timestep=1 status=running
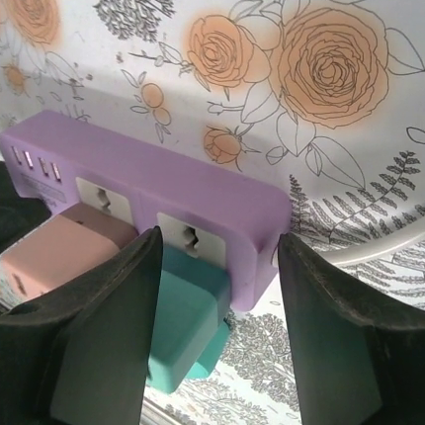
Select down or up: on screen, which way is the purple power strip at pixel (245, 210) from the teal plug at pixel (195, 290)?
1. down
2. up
2
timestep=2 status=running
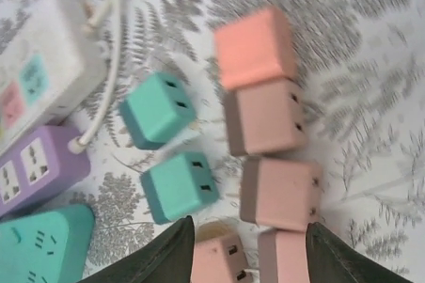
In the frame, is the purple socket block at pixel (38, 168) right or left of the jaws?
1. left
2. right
1
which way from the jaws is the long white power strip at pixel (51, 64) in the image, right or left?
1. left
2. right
1
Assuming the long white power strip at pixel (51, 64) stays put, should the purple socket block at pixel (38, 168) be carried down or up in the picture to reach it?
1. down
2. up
2
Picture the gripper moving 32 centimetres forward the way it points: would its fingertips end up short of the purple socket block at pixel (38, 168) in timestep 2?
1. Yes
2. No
2
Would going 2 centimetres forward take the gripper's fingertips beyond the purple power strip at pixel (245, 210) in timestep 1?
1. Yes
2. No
1
